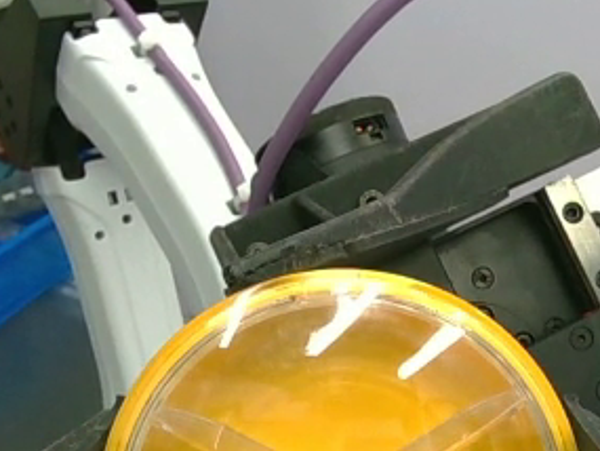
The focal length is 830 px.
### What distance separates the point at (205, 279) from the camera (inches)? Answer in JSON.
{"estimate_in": 14.5}

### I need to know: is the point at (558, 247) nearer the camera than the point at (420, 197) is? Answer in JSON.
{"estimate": false}

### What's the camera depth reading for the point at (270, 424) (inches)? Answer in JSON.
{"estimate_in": 5.0}

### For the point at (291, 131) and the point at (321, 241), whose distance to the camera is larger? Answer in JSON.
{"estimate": "point at (291, 131)"}

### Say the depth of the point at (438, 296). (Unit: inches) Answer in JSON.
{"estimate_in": 4.9}

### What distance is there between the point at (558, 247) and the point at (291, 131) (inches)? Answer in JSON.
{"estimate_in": 4.0}

